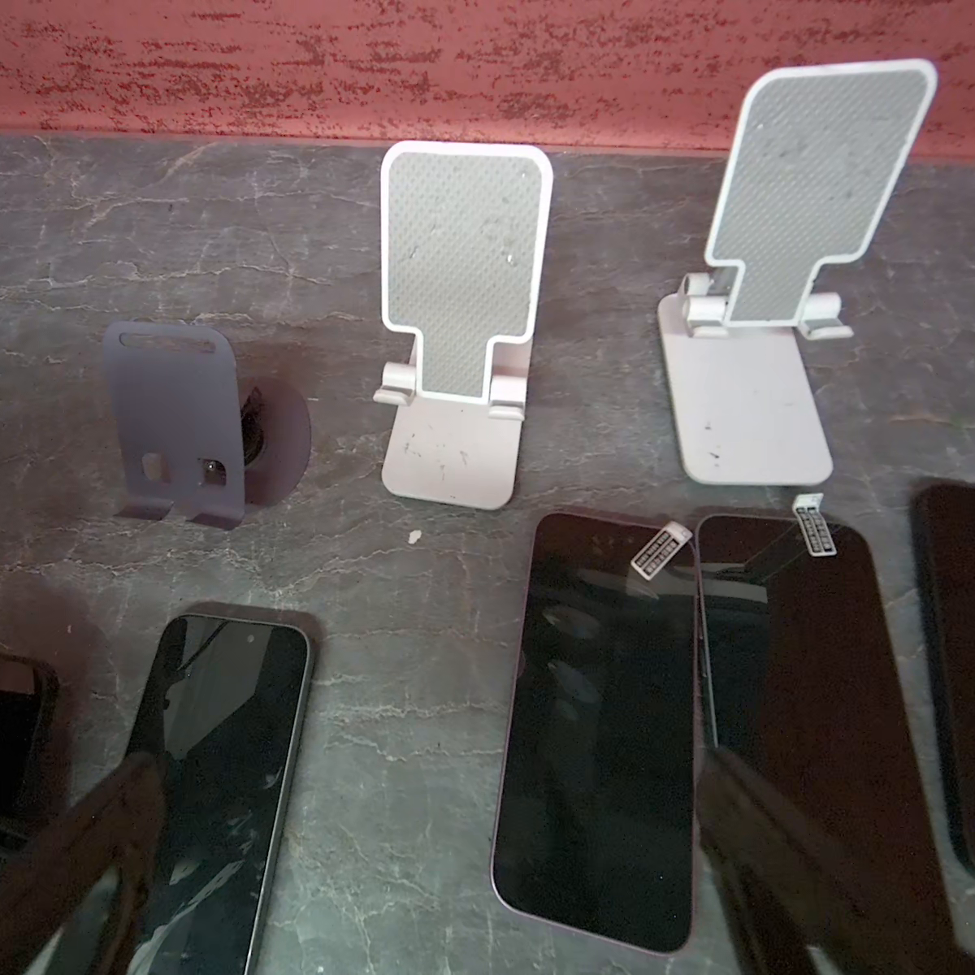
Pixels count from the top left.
Aligning the claw with the darker phone at (x=594, y=830) in the gripper's frame takes 6.4 cm to the right and 11.1 cm down.
The gripper's remaining advance to be level with the darker phone at (x=594, y=830) is 6.5 cm.
